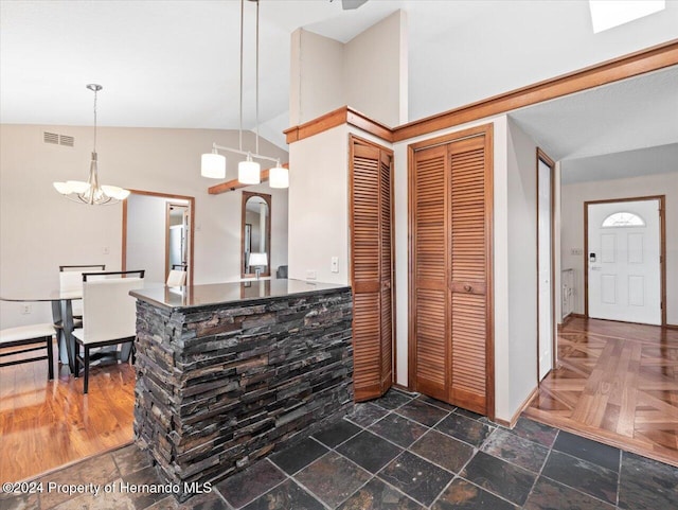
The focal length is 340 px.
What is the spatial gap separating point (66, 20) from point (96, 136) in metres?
2.85

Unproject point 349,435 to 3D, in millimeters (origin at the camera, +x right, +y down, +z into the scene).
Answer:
(65, 1162, 2186)

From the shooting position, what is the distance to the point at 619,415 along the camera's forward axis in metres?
2.41

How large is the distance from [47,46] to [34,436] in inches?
117

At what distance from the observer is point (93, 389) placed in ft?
9.60

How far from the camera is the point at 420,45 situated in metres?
3.71

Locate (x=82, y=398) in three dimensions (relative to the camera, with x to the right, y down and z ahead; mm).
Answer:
(-2092, 1165, 2758)

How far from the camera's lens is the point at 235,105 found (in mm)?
4980

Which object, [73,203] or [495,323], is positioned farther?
[73,203]

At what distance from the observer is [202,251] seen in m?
6.21

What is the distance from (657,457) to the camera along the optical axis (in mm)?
1917

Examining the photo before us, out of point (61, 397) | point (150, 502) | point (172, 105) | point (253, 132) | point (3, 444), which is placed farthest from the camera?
point (253, 132)

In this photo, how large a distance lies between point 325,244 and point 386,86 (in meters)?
1.62

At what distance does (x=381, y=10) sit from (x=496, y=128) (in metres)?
1.67

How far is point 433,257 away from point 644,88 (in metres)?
1.58

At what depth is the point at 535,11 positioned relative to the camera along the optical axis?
317cm

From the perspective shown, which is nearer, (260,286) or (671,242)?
(260,286)

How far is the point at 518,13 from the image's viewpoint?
324cm

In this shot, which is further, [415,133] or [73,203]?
[73,203]

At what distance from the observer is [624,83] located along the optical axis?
1.90 m

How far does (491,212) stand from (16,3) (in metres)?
3.53

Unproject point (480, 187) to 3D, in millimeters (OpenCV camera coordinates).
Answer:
(1009, -484, 2416)

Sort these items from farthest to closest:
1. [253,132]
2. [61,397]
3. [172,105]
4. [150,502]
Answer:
[253,132], [172,105], [61,397], [150,502]
